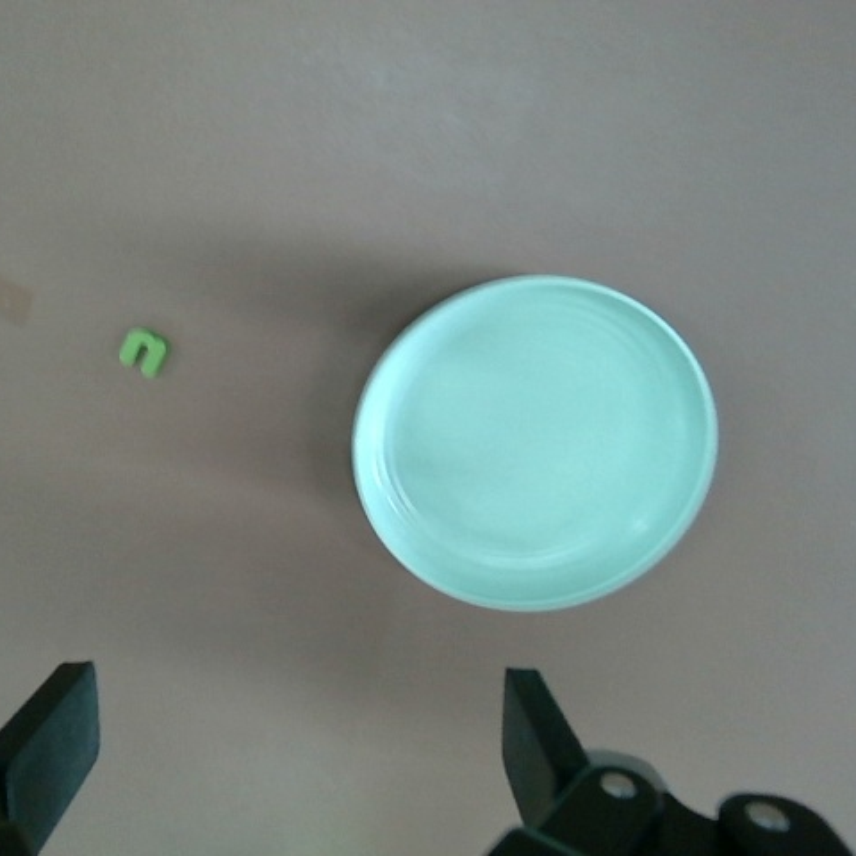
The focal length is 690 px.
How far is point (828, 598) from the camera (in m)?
0.424
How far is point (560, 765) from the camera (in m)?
0.113
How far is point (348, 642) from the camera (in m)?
0.464
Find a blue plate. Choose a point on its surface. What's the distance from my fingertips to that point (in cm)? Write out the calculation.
Where the fingertips would meet: at (306, 682), depth: about 16.4 cm
Blue plate: at (535, 437), depth: about 40.1 cm
Ahead = object depth - fingertip depth = 40.1 - 16.4 = 23.7 cm
Right of the fingertips: about 11.7 cm
Down from the fingertips: about -5.6 cm
Total distance = sqrt(ahead^2 + right^2 + down^2) = sqrt(23.7^2 + 11.7^2 + (-5.6)^2) = 27.0 cm
